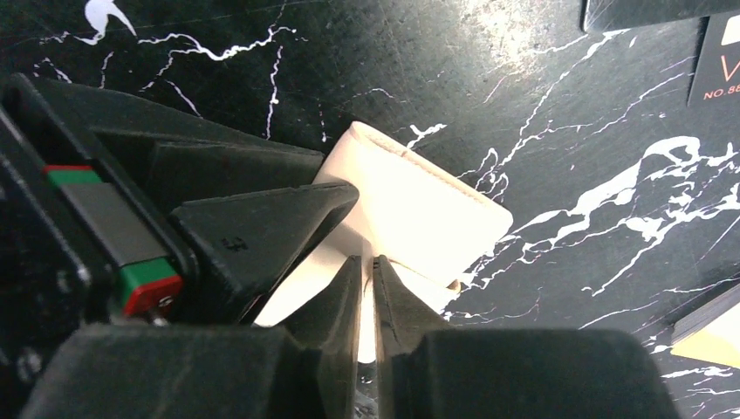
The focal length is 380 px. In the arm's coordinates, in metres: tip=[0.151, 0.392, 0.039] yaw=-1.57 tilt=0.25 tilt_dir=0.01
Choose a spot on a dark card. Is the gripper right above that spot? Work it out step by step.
Dark card: at (716, 87)
Where the gripper would land: (365, 228)
Gap right in the picture ~ 0.121 m
Gap up in the picture ~ 0.063 m
Picture right, in the arm's axes = (cos(yaw), sin(yaw)) = (cos(-1.57), sin(-1.57)) = (0.001, -1.000)
Picture up, in the arm's axes = (-sin(yaw), cos(yaw)) = (1.000, 0.001)
Move = gap right * picture right + gap up * picture up = 0.121 * (0.001, -1.000) + 0.063 * (1.000, 0.001) = (0.063, -0.121) m
New position = tip + move = (0.151, 0.392) + (0.063, -0.121) = (0.214, 0.271) m
Length of the move = sqrt(0.063**2 + (-0.121)**2) = 0.136 m
Lined up (within 0.02 m)? 0.136 >= 0.02, so no
